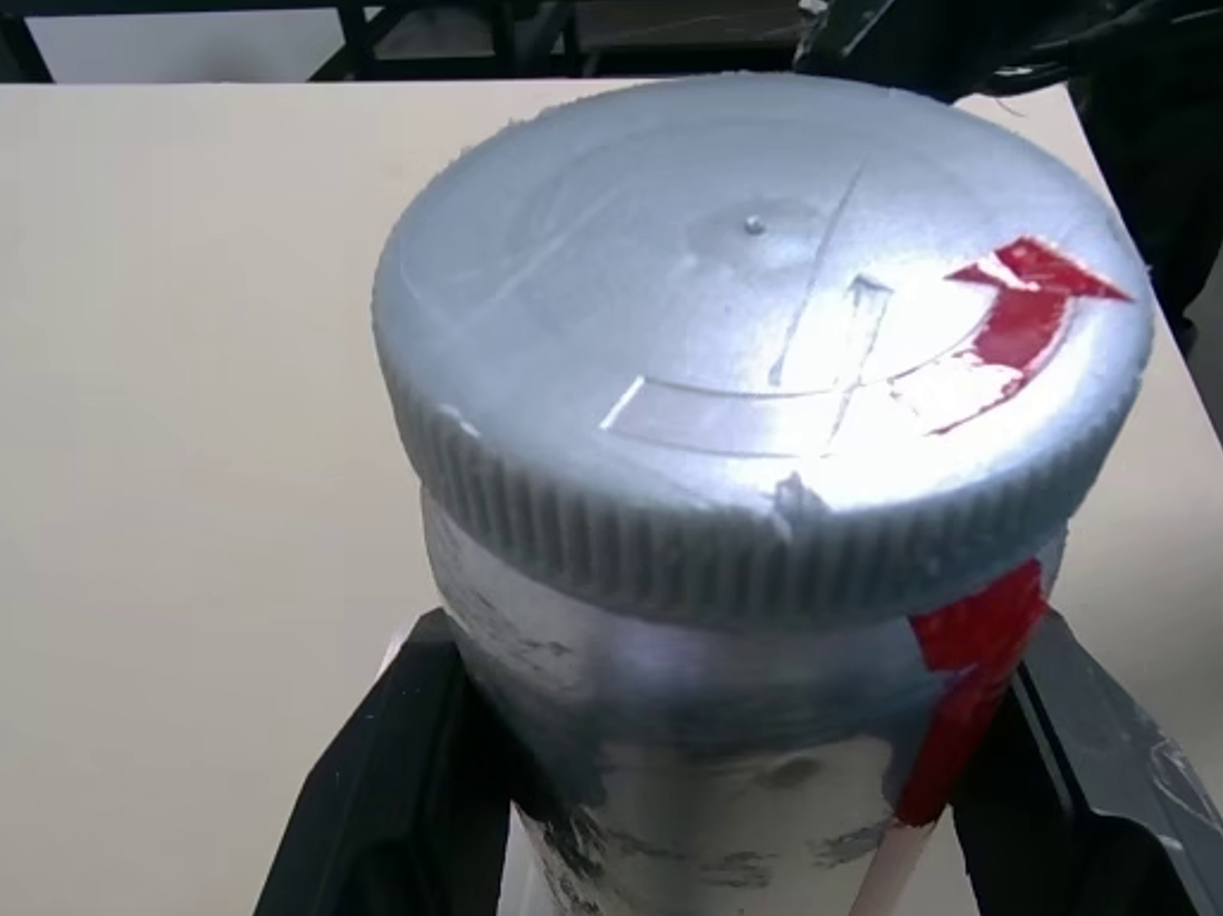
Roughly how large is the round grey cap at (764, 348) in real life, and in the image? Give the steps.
Physical span ~ 6.1 cm
Edge pixels: (377, 348), (1147, 348)
Apparent span = 1147 - 377 = 770 px
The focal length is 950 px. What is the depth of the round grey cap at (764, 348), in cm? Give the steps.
Depth = focal length * physical span / apparent span = 950 * 6.1 / 770 = 7.5 cm
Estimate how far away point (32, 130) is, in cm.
58.3
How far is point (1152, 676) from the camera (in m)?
0.298
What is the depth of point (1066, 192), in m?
0.084
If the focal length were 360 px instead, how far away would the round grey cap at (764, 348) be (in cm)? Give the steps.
Depth = focal length * physical span / apparent span = 360 * 6.1 / 770 = 2.9 cm
